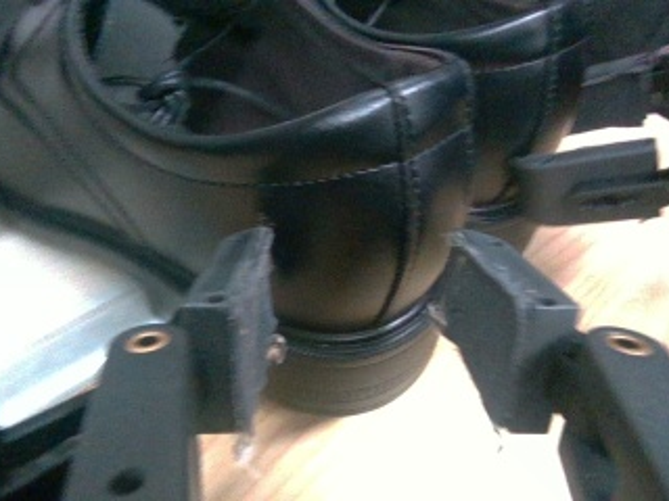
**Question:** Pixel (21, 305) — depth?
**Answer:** Estimated at 166 mm.

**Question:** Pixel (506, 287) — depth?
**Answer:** Estimated at 78 mm.

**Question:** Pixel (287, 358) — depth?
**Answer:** Estimated at 127 mm.

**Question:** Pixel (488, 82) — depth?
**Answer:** Estimated at 142 mm.

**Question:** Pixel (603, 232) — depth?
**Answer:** Estimated at 244 mm.

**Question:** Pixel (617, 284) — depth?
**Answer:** Estimated at 223 mm.

